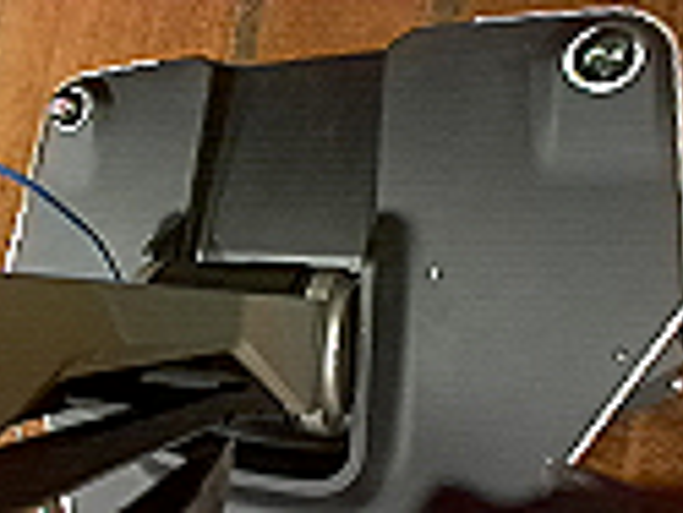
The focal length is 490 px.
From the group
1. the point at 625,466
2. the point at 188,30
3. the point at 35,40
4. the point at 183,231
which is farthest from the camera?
the point at 35,40

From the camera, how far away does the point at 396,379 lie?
1.239ft

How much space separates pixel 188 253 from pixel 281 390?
23.1cm

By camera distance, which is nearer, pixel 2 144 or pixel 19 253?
pixel 19 253

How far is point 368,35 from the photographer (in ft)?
2.473

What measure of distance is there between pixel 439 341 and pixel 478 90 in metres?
0.213

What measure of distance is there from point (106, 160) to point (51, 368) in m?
0.435

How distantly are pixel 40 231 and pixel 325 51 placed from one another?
0.487 m

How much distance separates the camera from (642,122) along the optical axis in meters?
0.391

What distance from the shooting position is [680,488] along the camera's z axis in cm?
59.9

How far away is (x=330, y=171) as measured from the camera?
473 millimetres

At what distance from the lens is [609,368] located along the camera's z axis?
36.2 cm

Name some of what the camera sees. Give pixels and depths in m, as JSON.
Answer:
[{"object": "dark plate", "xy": [510, 231], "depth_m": 0.394}, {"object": "grey bar", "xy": [57, 341], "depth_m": 0.149}]

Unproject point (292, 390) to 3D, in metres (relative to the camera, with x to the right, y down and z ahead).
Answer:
(-0.031, 0.084, 0.308)

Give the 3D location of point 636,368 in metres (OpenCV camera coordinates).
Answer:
(0.205, 0.078, 0.358)

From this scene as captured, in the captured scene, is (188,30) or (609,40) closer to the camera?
(609,40)

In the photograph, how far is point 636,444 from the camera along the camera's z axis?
61.9cm

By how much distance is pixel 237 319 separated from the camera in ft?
0.823
